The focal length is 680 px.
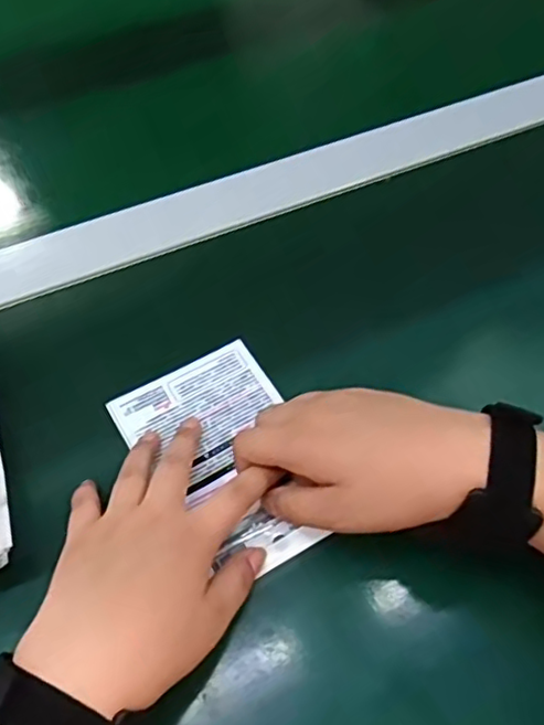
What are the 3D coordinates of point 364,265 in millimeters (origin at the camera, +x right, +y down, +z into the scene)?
(85, -90, 631)

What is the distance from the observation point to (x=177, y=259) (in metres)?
0.690

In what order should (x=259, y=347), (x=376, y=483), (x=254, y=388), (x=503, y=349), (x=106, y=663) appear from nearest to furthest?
(x=106, y=663) → (x=376, y=483) → (x=254, y=388) → (x=503, y=349) → (x=259, y=347)

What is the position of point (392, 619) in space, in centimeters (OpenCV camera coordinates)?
(6.3, 13.6, 36.5)

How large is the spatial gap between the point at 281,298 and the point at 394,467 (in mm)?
362

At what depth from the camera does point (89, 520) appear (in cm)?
35.2

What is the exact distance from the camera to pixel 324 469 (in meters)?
0.346

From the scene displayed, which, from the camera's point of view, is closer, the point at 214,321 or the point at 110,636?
the point at 110,636

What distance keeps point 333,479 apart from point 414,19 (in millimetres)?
1050

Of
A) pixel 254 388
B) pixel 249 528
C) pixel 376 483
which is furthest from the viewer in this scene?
pixel 254 388

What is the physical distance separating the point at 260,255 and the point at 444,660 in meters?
0.420

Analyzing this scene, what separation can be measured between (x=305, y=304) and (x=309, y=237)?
0.210 feet

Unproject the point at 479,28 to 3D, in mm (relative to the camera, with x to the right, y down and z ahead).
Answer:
(338, -547, 1122)

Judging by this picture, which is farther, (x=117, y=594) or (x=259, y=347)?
(x=259, y=347)

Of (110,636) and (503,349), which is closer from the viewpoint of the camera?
(110,636)

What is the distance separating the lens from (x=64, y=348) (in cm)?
68.5

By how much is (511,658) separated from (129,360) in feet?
1.498

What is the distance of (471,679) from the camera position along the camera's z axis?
0.358m

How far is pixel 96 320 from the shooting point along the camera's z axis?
27.13 inches

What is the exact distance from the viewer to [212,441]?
414 mm

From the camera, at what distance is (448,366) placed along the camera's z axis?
59.8 centimetres

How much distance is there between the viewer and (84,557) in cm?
31.7

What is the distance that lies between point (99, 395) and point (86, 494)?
13.35 inches
